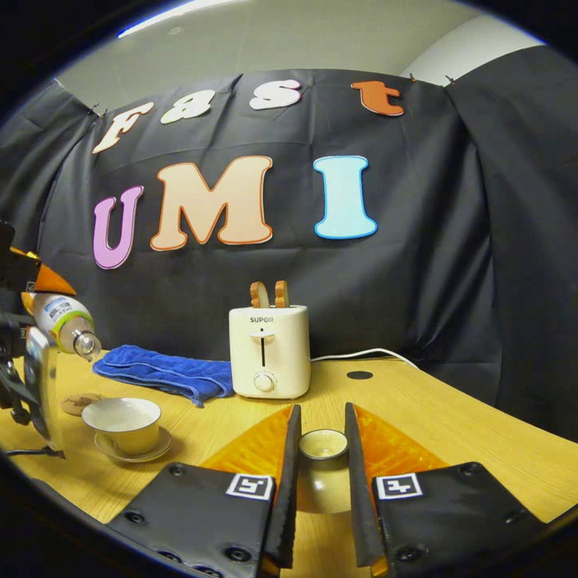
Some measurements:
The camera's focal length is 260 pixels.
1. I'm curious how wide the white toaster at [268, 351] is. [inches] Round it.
Around 5 in
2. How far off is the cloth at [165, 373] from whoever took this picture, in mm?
Around 413 mm
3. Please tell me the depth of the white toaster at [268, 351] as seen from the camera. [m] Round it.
Around 0.40 m
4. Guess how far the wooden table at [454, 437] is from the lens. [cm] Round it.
Around 24 cm
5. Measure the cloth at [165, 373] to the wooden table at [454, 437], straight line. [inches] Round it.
Around 20 in
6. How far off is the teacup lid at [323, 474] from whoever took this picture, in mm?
Around 95 mm
